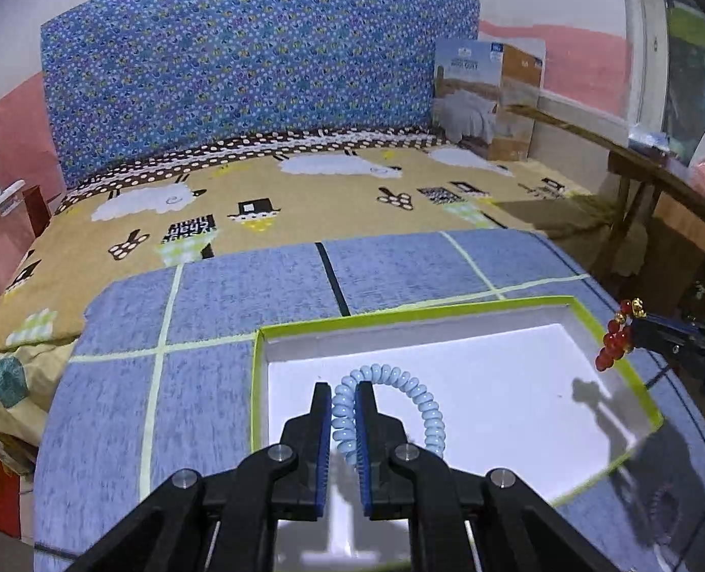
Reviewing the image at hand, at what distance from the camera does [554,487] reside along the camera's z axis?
134 millimetres

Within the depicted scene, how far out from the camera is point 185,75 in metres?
0.856

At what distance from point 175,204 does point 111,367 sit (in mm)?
550

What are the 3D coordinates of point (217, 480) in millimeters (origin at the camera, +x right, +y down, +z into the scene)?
(-34, 48, 62)

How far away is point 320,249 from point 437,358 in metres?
0.174

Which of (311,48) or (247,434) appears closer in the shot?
(247,434)

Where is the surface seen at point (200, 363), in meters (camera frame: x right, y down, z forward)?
(-0.113, 0.056, 0.208)

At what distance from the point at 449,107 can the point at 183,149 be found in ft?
3.721

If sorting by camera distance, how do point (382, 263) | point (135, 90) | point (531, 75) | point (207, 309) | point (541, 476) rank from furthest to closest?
1. point (531, 75)
2. point (135, 90)
3. point (382, 263)
4. point (207, 309)
5. point (541, 476)

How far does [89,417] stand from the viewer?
152 mm

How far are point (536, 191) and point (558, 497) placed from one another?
0.952 metres

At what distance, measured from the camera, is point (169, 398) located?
0.180 meters

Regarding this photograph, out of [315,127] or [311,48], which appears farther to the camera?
[315,127]

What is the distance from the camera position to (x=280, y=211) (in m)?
0.584

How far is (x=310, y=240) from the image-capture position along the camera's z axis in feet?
1.621

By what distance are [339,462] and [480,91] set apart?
4.339ft

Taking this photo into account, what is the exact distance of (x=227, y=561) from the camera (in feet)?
0.113

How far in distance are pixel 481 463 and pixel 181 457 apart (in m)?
0.183

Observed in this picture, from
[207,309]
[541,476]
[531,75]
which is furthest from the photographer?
[531,75]

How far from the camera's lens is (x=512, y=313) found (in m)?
0.238

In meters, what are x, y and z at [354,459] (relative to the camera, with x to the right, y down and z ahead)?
(0.001, 0.062, 0.101)

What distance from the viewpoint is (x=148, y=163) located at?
93.3 cm

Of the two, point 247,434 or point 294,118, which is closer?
point 247,434
